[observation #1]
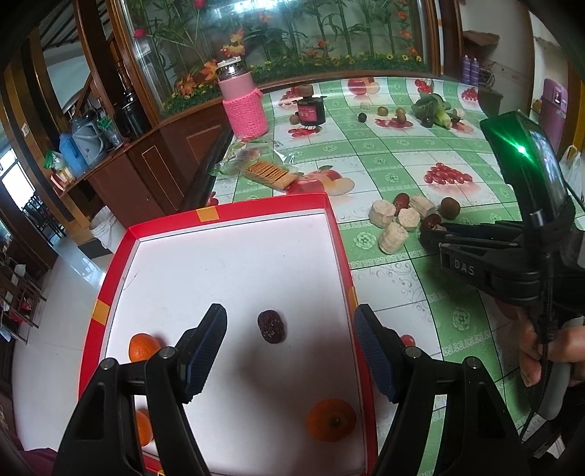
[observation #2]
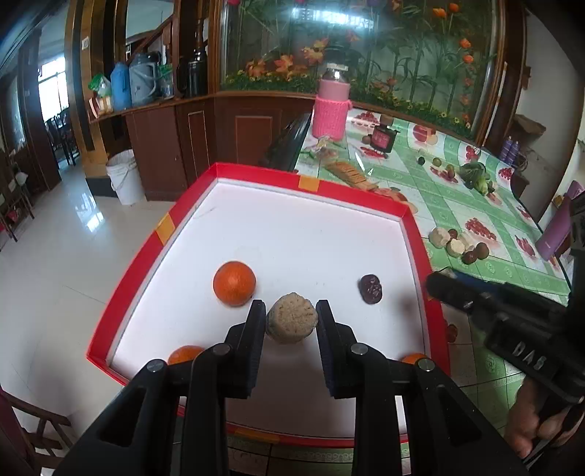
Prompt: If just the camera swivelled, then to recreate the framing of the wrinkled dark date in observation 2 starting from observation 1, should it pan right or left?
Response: Left

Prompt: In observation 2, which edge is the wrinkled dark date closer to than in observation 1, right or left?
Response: Right

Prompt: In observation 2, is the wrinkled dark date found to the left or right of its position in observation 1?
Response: Right

